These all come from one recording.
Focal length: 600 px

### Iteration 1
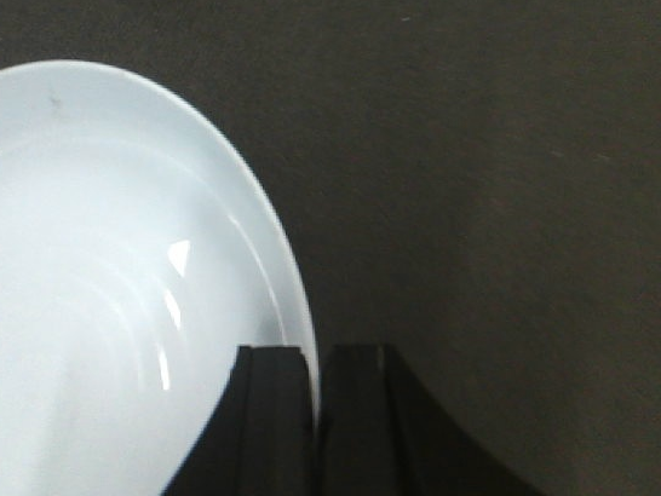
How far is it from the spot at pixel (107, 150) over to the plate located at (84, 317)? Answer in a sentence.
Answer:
Taking depth into account, the spot at pixel (107, 150) and the plate located at (84, 317) are 0.048 metres apart.
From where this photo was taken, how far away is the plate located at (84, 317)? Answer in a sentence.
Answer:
From the viewpoint of this photo, the plate located at (84, 317) is 0.168 metres away.
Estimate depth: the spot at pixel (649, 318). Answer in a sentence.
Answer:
The depth of the spot at pixel (649, 318) is 0.259 metres.

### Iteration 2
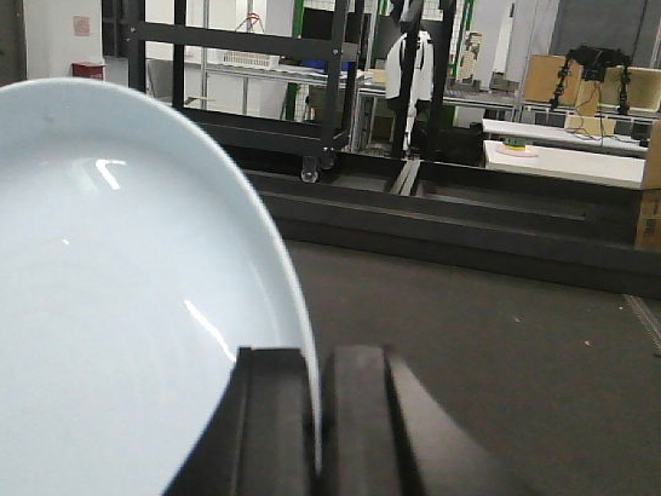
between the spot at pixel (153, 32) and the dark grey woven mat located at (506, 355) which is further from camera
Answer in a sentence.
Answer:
Between the spot at pixel (153, 32) and the dark grey woven mat located at (506, 355), the object deeper in the scene is the spot at pixel (153, 32).
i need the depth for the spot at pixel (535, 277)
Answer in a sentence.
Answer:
The distance between the lens and the spot at pixel (535, 277) is 1.028 metres.
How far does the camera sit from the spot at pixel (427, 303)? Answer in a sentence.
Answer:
From the viewpoint of this photo, the spot at pixel (427, 303) is 0.905 metres away.
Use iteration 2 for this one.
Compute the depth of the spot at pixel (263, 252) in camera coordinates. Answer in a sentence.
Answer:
The camera's distance to the spot at pixel (263, 252) comes out to 0.158 metres.
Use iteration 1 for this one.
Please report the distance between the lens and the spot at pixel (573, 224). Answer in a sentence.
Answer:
The scene depth at the spot at pixel (573, 224) is 0.271 metres.
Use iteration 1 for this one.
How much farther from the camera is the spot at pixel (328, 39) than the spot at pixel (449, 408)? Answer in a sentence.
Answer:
The spot at pixel (328, 39) is farther from the camera than the spot at pixel (449, 408) by 0.040 metres.
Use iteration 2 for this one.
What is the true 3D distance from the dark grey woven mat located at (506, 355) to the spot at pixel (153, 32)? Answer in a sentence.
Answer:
The segment joining the dark grey woven mat located at (506, 355) and the spot at pixel (153, 32) has a length of 1.426 metres.
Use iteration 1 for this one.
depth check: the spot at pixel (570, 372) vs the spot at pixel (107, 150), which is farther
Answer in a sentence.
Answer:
Of the spot at pixel (570, 372) and the spot at pixel (107, 150), the more distant from the viewpoint is the spot at pixel (570, 372).
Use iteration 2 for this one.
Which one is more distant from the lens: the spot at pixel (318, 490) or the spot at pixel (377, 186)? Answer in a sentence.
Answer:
Of the spot at pixel (318, 490) and the spot at pixel (377, 186), the one with the larger depth is the spot at pixel (377, 186).
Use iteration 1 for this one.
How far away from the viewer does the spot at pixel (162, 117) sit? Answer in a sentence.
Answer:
In camera coordinates, the spot at pixel (162, 117) has a depth of 0.157 metres.
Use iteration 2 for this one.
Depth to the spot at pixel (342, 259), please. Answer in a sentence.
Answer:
Judging by eye, the spot at pixel (342, 259) is 1.028 metres from the camera.
